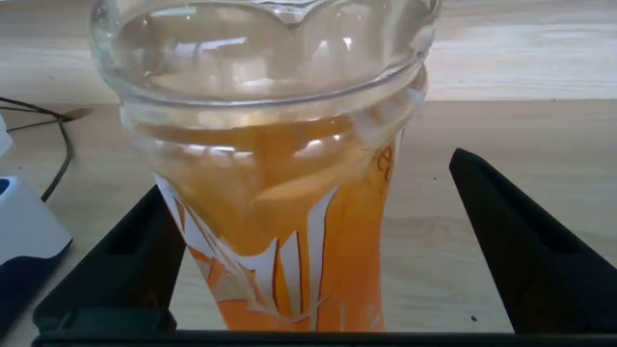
camera-to-pixel [556, 181] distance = 0.27 metres
camera-to-pixel [483, 77] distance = 0.37 metres
distant one of pixel [503, 55], pixel [576, 316] = pixel [503, 55]
pixel [21, 261] vs pixel [79, 129] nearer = pixel [21, 261]
3D distance between pixel [576, 316] and pixel [21, 261] = 0.29 metres
viewer distance to pixel [438, 153] = 0.31 metres
